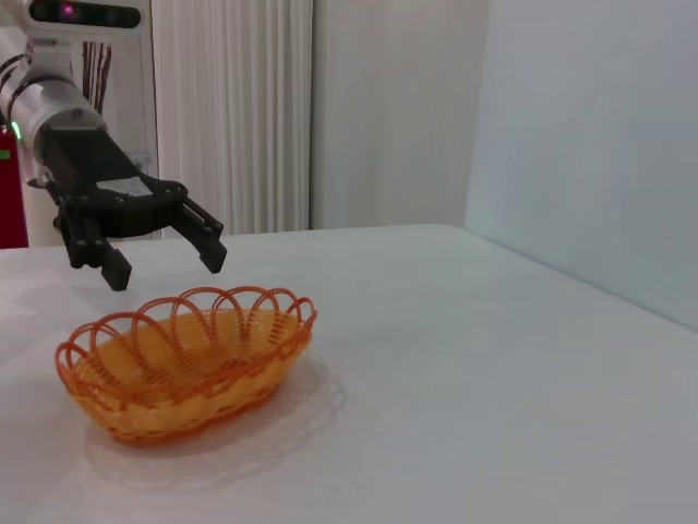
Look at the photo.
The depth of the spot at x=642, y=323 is 23.1 inches.
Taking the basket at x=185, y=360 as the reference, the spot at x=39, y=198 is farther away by 65.8 inches.
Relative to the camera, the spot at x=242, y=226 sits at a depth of 71.4 inches.
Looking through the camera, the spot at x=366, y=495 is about 13.2 inches away.
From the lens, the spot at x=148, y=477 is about 13.5 inches away.
